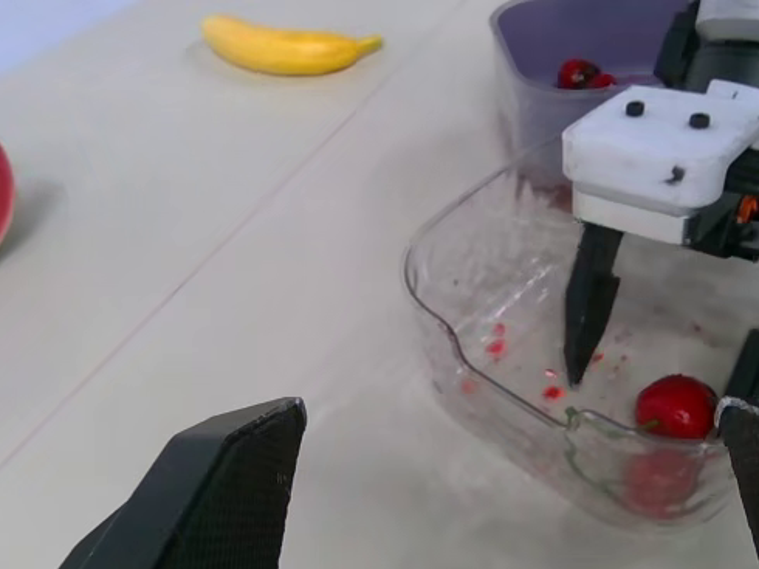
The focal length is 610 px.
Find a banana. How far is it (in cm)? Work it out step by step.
Location: (254, 47)
Endpoints: (286, 74), (292, 29)
Apparent size = sqrt((292 - 286)^2 + (74 - 29)^2) = 45 px
Actual size ≈ 3.8 cm
Distance = focal length * actual size / apparent size = 610 * 3.8 / 45 = 51.5 cm
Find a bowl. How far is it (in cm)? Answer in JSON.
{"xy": [488, 267], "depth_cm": 32.9}
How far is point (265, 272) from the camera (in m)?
0.359
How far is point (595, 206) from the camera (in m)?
0.174
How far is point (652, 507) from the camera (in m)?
0.230
